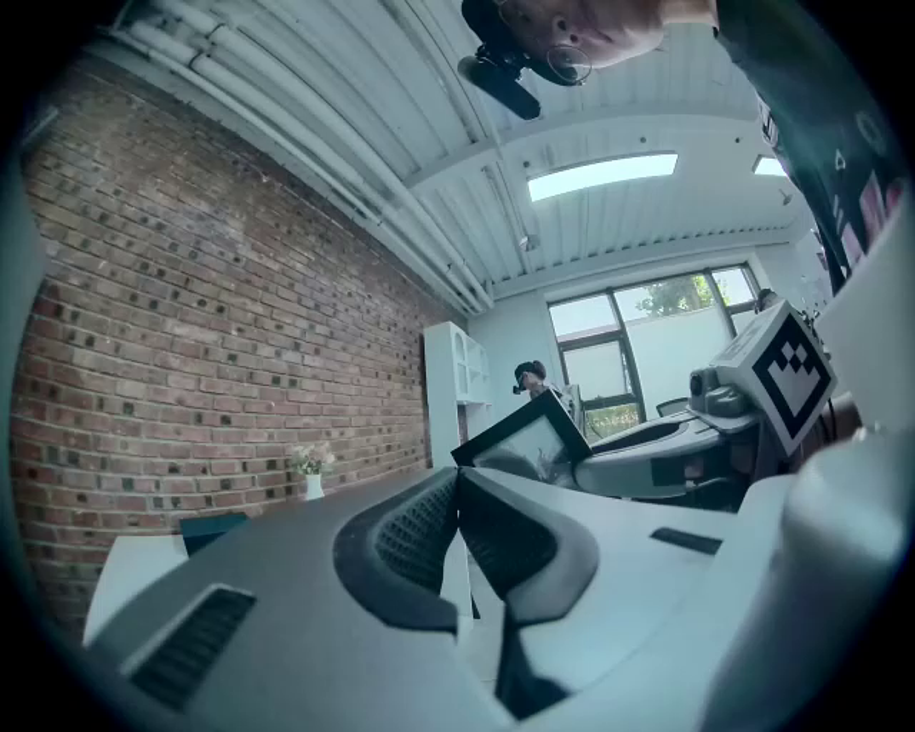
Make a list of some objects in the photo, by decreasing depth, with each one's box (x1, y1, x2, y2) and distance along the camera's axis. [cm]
- white shelf cabinet: [425, 322, 492, 468], 178.5 cm
- black headset: [512, 362, 538, 395], 173.2 cm
- white flower vase: [305, 473, 325, 500], 69.1 cm

